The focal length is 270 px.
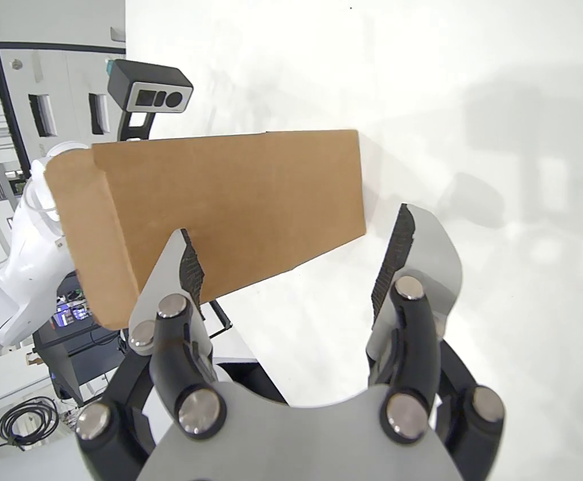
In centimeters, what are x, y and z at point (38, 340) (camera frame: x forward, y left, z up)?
(118.4, 107.1, -42.5)

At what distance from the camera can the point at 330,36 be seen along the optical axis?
18.8 centimetres

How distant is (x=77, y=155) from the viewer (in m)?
0.105

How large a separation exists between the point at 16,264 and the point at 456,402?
53.6 centimetres

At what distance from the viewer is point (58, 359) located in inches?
53.97

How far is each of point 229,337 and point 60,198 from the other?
2.056 metres

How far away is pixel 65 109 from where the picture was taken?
28.03 inches

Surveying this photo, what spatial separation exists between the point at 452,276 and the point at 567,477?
202mm

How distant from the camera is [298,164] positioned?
0.538 feet

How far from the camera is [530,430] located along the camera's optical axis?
161 millimetres

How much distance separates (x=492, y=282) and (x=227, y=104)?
306 mm

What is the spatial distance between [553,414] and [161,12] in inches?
23.12

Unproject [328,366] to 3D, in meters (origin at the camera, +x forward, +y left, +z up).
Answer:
(0.308, -0.040, -0.140)

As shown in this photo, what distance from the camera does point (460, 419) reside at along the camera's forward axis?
0.068 meters

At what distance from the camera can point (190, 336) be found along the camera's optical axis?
0.083 metres

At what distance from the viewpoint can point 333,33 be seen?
0.608ft

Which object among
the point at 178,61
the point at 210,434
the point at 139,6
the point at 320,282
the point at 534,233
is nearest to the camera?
the point at 210,434

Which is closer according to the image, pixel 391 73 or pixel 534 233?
pixel 534 233

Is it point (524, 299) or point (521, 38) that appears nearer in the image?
point (521, 38)

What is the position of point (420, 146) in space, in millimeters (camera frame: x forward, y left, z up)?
(165, -81, 60)

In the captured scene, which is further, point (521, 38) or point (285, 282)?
point (285, 282)

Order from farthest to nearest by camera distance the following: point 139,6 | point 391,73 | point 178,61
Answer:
point 139,6 → point 178,61 → point 391,73
